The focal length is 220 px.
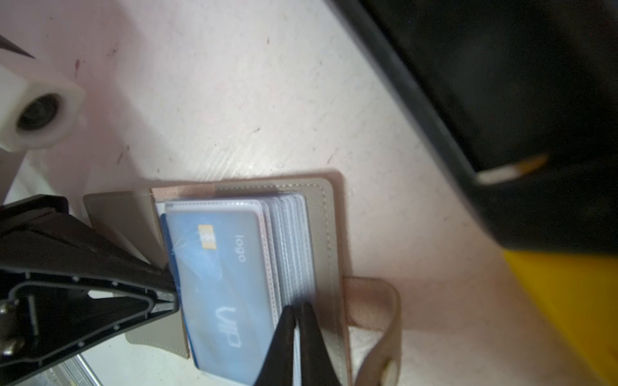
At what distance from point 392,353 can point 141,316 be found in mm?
131

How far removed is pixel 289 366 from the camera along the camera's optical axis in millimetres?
64

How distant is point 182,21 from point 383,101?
0.089 metres

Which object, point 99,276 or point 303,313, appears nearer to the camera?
point 303,313

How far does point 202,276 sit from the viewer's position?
0.354 ft

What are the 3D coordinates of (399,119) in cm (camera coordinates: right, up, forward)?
(3.4, 2.3, 7.2)

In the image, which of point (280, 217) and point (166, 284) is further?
point (166, 284)

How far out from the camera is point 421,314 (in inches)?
3.27

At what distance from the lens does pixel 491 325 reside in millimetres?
75

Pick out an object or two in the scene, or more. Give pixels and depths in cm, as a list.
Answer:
- card holder (329,234): 8.7 cm
- blue card (227,283): 10.3 cm

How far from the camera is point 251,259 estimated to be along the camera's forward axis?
0.310ft

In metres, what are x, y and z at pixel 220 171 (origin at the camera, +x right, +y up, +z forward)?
(-0.036, 0.009, 0.101)

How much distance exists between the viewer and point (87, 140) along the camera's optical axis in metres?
0.135

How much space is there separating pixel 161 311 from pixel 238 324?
55 millimetres

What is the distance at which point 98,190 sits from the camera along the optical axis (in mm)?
142

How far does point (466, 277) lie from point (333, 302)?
1.93 inches

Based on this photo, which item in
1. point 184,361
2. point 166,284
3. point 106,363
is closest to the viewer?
point 166,284

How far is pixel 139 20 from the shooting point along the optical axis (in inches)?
3.95
